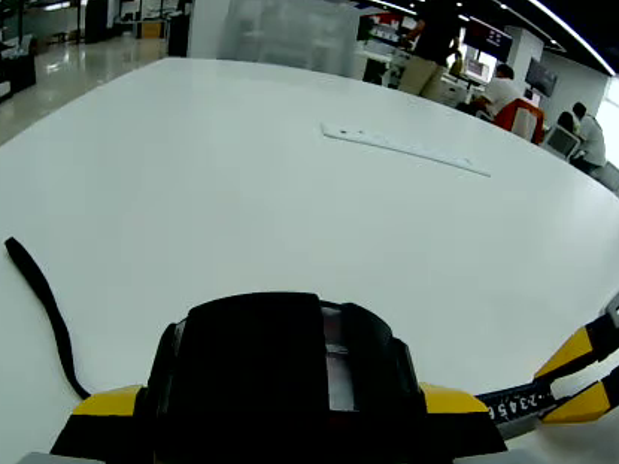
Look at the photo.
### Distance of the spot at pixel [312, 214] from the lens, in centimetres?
Around 28cm.

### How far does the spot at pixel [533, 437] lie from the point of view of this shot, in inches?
5in from the camera.

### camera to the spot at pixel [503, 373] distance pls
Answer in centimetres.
Looks like 17cm.

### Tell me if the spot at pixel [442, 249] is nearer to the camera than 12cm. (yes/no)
No.

